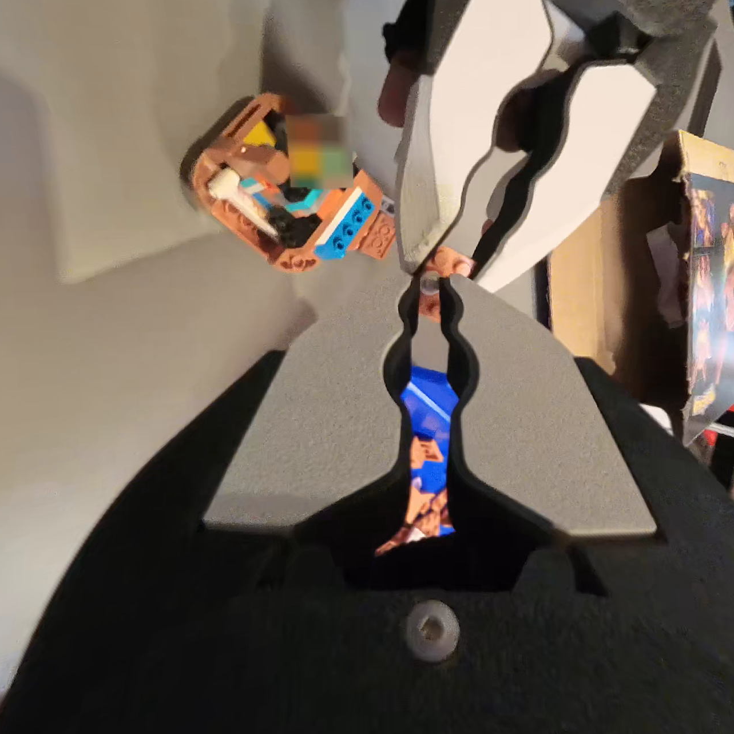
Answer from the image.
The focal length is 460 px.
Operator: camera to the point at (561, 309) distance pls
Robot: 36.5 centimeters
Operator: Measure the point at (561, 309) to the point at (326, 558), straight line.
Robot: 35.2 centimeters
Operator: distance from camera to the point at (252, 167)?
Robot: 16.9 centimeters
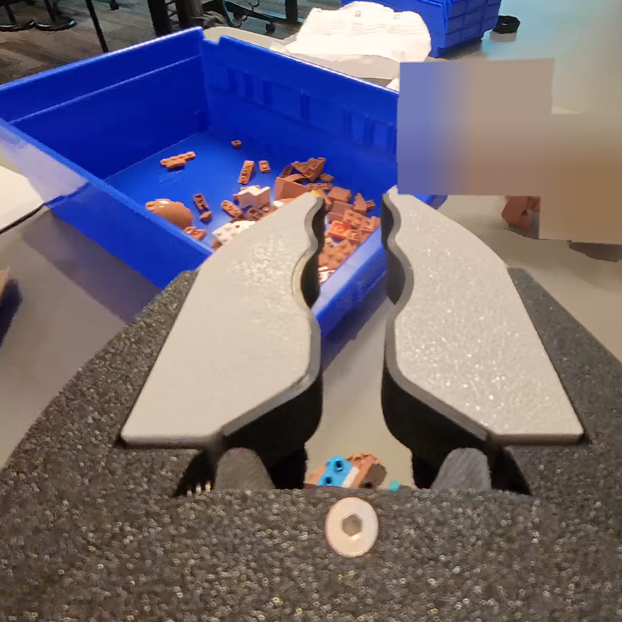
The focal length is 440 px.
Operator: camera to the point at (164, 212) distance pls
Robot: 35.4 centimeters
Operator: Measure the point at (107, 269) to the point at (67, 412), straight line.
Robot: 30.2 centimeters
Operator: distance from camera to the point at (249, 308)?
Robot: 8.8 centimeters
